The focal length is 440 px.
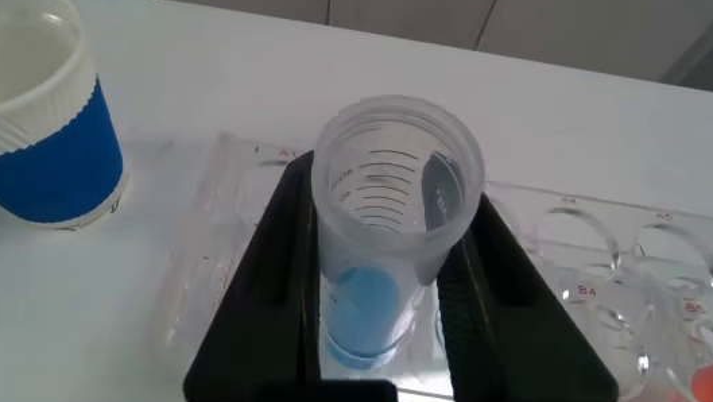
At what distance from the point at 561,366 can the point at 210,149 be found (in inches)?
8.40

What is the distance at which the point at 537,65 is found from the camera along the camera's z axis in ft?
1.028

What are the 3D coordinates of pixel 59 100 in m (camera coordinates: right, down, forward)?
(-0.107, -0.036, 0.149)

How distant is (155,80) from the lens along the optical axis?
0.870 ft

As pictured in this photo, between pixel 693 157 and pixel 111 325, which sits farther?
pixel 693 157

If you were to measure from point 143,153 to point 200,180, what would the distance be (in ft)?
0.124

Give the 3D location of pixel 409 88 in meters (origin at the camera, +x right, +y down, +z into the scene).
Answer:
(0.034, -0.074, 0.287)

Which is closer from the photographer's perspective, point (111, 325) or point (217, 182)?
point (111, 325)

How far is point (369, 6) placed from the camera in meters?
1.083

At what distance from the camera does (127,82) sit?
0.262 m

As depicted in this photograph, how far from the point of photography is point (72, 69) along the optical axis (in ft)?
0.484

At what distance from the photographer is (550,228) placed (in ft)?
0.789

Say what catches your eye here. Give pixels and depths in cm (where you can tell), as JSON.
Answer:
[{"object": "rack", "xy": [608, 279], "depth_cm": 22.4}, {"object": "tube", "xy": [394, 235]}]

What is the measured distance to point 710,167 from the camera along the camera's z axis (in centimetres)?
28.2

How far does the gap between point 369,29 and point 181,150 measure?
1.001 meters

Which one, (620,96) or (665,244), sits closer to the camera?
(665,244)

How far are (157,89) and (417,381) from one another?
221mm

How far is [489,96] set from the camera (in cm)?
29.1
